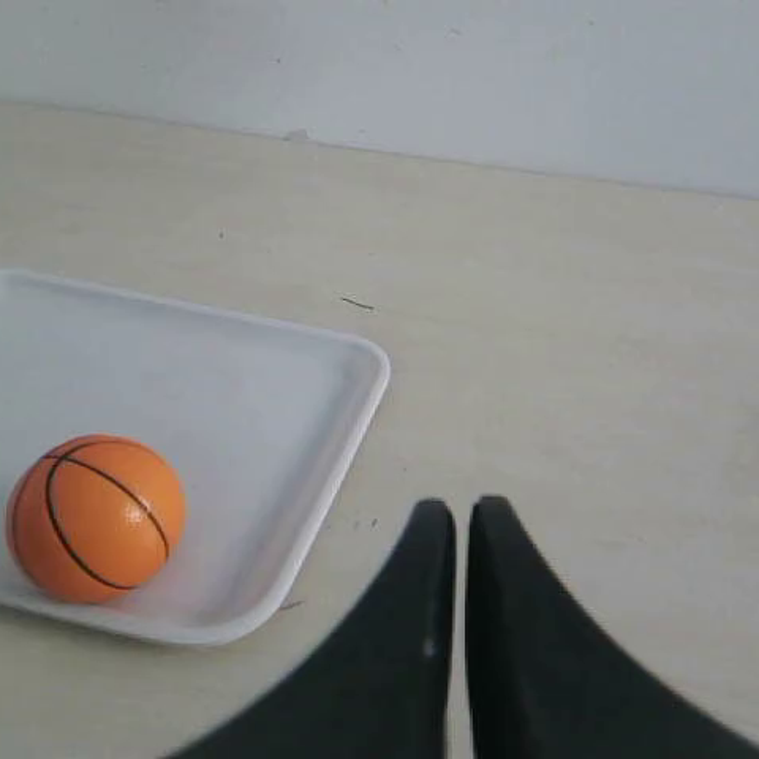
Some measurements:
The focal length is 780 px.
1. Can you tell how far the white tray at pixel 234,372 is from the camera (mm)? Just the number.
416
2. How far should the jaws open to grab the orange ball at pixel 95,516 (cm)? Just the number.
6
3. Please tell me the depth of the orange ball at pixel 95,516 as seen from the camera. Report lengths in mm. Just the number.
272
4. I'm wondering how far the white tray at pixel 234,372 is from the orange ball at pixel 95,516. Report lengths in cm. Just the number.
15
